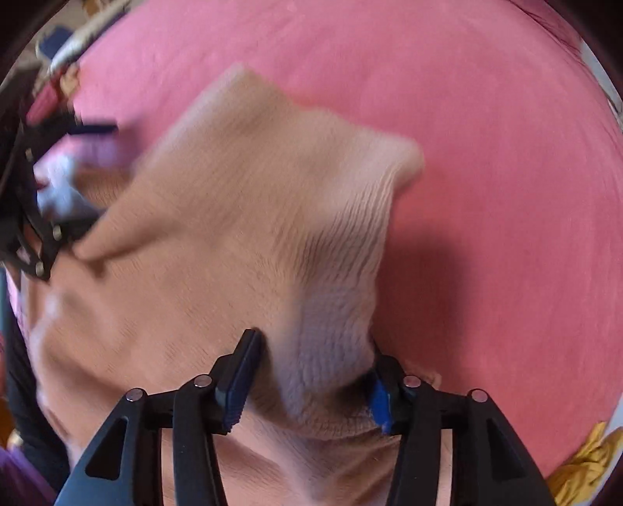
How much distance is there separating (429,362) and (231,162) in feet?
0.55

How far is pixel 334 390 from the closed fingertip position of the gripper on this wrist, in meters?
0.04

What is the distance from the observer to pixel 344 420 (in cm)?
9.1

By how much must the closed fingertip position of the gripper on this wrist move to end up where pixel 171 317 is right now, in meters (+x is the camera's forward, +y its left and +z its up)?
(0.000, 0.085, 0.007)

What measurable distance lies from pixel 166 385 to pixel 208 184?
133 millimetres

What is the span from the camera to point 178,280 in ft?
0.43

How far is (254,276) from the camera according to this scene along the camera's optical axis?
122 mm

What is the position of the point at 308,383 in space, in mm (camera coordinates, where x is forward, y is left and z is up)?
(91, -1, -47)

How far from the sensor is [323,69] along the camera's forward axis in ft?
0.46

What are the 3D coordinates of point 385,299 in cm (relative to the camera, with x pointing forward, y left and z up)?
(12.5, -4.3, -1.6)

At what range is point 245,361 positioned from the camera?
3.53 inches

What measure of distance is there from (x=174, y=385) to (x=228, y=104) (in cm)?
19.3

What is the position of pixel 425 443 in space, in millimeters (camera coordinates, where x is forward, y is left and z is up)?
(44, -31, -46)

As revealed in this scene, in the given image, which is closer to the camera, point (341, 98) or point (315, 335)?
point (315, 335)

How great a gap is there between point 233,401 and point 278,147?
0.13 meters

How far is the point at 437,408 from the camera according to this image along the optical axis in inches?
2.27

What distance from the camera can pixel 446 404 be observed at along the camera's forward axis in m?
0.06

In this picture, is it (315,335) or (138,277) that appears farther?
(138,277)

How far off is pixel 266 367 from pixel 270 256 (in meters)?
0.06

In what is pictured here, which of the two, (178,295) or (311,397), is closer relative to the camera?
(311,397)

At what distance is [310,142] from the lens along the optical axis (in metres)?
0.13

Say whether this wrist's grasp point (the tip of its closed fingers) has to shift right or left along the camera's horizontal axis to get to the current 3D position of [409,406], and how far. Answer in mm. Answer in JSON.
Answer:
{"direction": "right", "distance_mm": 33}

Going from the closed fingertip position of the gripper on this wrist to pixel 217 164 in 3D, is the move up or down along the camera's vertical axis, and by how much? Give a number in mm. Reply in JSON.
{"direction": "up", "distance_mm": 102}

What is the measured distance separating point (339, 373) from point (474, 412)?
2.18 inches

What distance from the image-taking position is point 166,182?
0.13 metres
